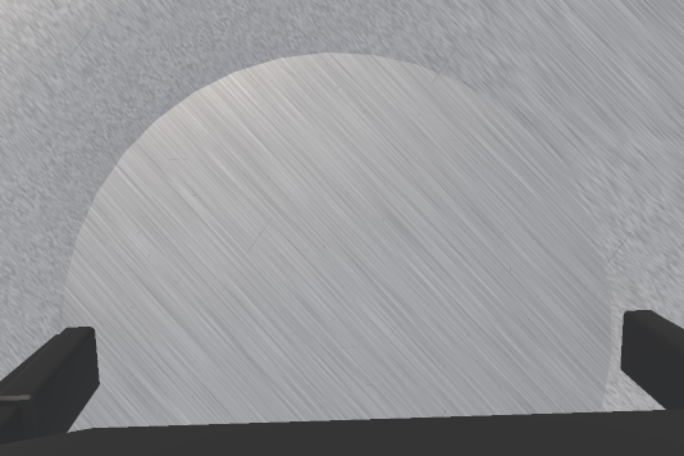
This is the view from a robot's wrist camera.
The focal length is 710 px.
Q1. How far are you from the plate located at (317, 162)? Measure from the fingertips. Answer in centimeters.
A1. 5.6

